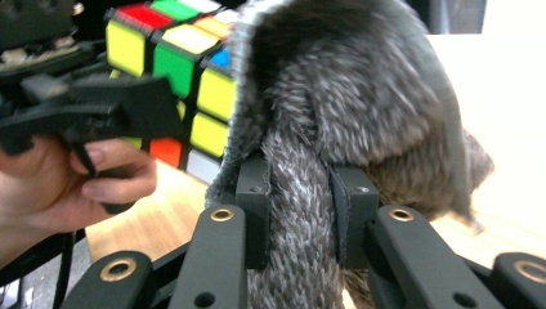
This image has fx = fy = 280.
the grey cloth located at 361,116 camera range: 84 mm
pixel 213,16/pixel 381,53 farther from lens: Pixel 213,16
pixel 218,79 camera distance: 94 mm
